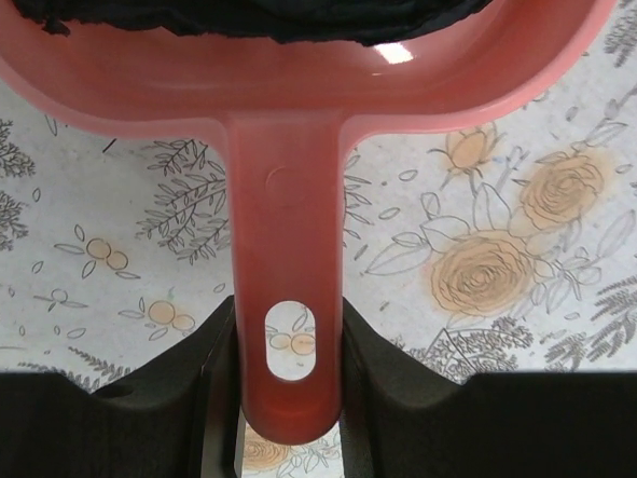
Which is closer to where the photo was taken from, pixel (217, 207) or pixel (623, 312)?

Pixel (217, 207), I think.

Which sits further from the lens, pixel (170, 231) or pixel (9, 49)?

Pixel (170, 231), I'd say.

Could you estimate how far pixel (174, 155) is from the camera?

Looks like 6.0 inches.

